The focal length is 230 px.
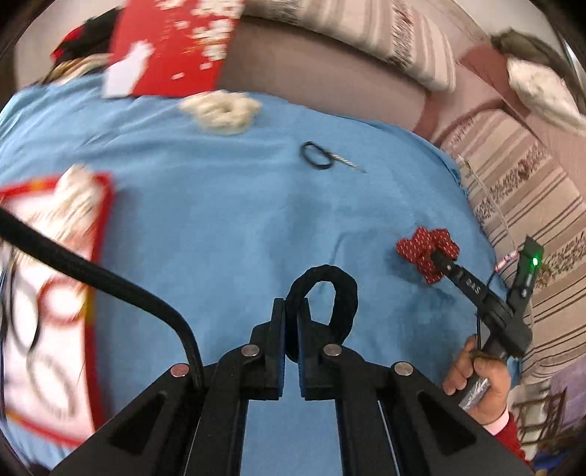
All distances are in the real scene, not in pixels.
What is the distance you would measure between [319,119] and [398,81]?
26.6cm

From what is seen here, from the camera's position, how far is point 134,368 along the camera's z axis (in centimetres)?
13.0

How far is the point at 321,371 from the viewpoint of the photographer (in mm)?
70

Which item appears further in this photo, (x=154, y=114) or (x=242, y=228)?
(x=154, y=114)

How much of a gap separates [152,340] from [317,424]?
0.164 meters

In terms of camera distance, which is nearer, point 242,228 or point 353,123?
point 242,228

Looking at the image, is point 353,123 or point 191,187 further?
point 353,123

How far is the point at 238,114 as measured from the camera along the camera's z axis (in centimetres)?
30.5

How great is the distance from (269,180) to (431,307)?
28.3cm

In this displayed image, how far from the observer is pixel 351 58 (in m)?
0.397

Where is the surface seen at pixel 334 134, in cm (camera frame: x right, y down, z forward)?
(8.2, -20.7, 41.6)

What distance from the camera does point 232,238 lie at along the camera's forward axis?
0.225m

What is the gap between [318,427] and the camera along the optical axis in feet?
0.505

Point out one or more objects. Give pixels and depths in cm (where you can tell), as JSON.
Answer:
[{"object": "blue cloth", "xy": [204, 227], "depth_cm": 22.0}, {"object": "black fabric scrunchie", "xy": [339, 294]}, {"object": "red-rimmed open box", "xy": [52, 294]}, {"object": "cream scrunchie", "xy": [221, 112], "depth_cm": 29.4}, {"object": "silver clip", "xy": [346, 161], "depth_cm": 36.6}]

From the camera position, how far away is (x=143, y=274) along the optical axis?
0.174 metres

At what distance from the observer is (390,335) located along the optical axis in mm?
231

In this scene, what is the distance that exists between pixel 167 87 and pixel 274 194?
0.308 meters

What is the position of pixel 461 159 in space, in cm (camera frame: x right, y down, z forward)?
(50.5, -23.9, 51.6)
